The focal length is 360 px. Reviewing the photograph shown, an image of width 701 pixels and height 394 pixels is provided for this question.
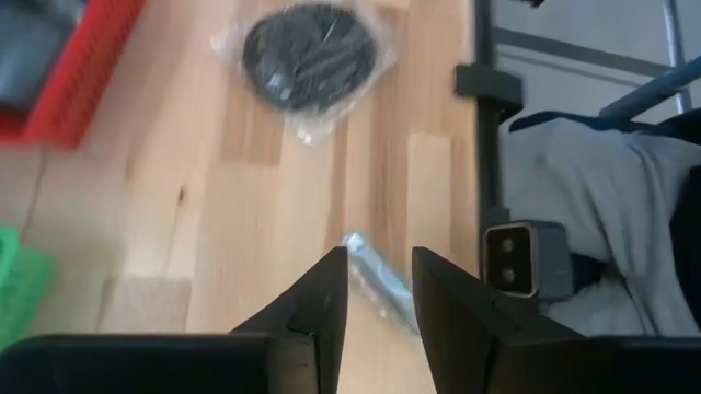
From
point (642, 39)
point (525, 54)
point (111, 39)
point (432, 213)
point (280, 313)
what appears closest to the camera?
point (280, 313)

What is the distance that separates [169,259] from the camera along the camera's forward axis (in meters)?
0.204

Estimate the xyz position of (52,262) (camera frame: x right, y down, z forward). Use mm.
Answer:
(-164, 34, 191)

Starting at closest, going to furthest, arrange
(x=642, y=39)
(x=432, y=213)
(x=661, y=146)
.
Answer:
(x=432, y=213)
(x=661, y=146)
(x=642, y=39)

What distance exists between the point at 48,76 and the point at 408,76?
0.214 meters

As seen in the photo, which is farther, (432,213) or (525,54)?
(525,54)

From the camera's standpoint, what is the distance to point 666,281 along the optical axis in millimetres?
467

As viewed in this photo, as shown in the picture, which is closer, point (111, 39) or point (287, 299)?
point (287, 299)

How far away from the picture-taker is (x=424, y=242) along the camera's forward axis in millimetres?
242

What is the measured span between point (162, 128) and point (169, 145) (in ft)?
0.037

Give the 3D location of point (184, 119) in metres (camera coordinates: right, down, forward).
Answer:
(-0.106, -0.051, 0.222)

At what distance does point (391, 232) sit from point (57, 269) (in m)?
0.193

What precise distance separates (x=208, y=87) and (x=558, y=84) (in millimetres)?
1483

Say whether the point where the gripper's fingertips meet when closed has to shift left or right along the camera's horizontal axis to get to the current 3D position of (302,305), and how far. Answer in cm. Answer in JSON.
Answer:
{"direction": "left", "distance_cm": 1.9}

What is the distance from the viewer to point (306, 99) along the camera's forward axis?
0.766ft

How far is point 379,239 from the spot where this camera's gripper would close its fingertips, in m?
0.126

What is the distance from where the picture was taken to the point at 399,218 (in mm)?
241

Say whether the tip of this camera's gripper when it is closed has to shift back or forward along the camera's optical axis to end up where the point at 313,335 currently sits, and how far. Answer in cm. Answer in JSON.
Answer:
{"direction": "back", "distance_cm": 5.3}

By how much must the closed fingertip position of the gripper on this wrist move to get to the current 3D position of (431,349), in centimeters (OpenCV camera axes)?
(1.0, 1.8, -2.1)

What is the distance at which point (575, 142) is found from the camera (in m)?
0.549

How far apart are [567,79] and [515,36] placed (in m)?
0.268

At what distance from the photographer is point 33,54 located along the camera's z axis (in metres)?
0.169

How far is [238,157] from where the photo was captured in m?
0.225

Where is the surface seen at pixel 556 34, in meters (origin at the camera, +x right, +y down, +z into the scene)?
(0.823, -0.669, 1.413)

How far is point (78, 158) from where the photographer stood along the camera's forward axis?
0.203 meters

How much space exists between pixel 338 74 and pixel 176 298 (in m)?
0.172
